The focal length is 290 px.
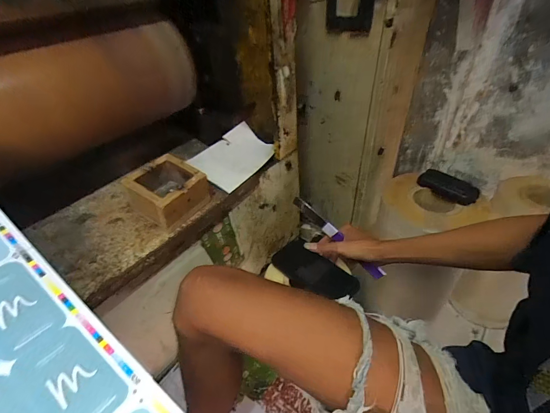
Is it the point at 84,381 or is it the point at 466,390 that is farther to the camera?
the point at 466,390

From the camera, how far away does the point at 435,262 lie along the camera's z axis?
0.462 m

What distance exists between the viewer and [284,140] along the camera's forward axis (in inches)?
30.32

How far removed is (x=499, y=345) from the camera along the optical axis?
2.672 ft

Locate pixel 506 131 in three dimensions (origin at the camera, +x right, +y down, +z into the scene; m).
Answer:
(0.675, -0.218, 0.860)

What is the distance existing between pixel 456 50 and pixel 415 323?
0.743 m

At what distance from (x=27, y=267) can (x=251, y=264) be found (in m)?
0.589

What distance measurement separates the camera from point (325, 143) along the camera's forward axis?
99.4cm

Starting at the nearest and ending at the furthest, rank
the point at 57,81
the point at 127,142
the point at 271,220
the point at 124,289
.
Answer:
the point at 124,289
the point at 57,81
the point at 127,142
the point at 271,220

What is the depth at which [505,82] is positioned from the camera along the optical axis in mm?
802

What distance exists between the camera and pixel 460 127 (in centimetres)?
92.0

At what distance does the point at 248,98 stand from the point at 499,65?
26.46 inches

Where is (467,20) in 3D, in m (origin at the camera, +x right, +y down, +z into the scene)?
(0.496, -0.479, 0.760)

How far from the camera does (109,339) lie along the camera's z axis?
0.927ft

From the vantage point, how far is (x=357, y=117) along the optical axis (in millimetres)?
906

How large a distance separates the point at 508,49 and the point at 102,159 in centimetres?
107.8

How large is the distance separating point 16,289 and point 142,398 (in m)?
0.167

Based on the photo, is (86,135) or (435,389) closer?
(435,389)

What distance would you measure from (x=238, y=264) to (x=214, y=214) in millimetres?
205

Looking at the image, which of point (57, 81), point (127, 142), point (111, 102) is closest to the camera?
point (57, 81)

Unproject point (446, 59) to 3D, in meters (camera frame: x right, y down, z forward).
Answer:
(0.472, -0.405, 0.813)

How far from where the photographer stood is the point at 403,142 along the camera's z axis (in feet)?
3.320

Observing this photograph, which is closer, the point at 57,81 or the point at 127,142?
the point at 57,81
